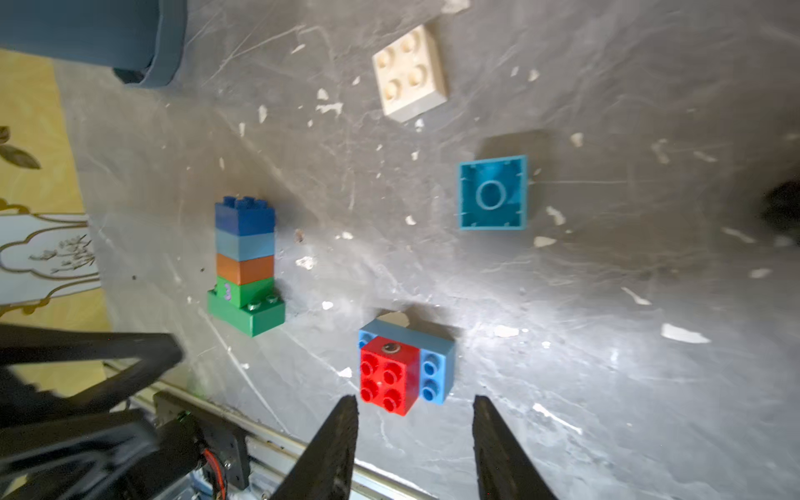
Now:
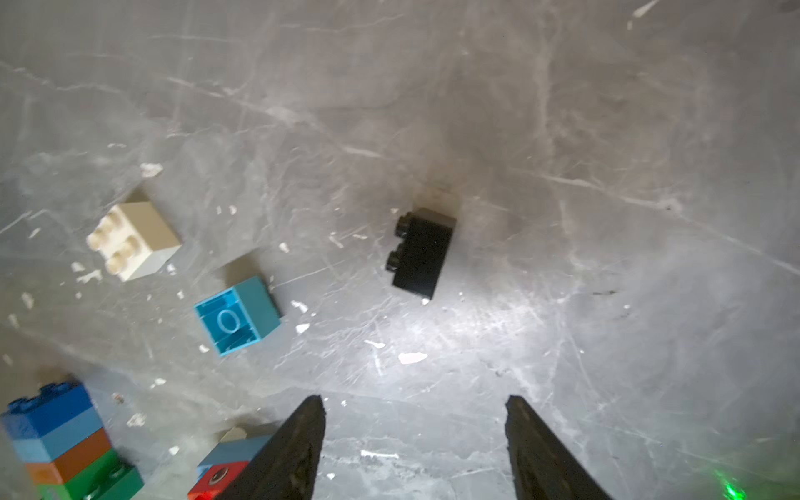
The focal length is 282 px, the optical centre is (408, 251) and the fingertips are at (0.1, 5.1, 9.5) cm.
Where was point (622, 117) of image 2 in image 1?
out of view
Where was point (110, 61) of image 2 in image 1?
out of view
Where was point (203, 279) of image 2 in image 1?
[449, 146]
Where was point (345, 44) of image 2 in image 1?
out of view
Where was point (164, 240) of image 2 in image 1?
[439, 86]
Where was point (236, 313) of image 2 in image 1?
[505, 188]
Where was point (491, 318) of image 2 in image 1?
out of view
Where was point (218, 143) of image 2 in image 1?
out of view
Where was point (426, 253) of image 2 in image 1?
out of view
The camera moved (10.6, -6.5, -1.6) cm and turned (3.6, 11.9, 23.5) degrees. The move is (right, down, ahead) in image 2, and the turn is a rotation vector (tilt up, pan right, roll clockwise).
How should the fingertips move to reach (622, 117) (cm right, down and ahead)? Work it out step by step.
In image 1: out of view, so can't triangulate
Depth ≈ 12.9 cm
Right of the camera ≈ 9.8 cm
Down from the camera ≈ -5.7 cm
From the fingertips = (right, down, depth) - fingertips = (9.8, -5.7, 12.9) - (0.1, 5.1, 9.5) = (9.7, -10.8, 3.4) cm
If I closed now, would that point be between the fingertips? no
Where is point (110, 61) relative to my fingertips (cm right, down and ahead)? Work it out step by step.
In image 1: out of view, so can't triangulate
Depth ≈ 17.0 cm
Right of the camera ≈ -18.1 cm
Down from the camera ≈ -10.7 cm
From the fingertips = (right, down, depth) - fingertips = (-18.1, -10.7, 17.0) - (0.1, 5.1, 9.5) = (-18.2, -15.8, 7.5) cm
If I closed now, would that point be between the fingertips? no
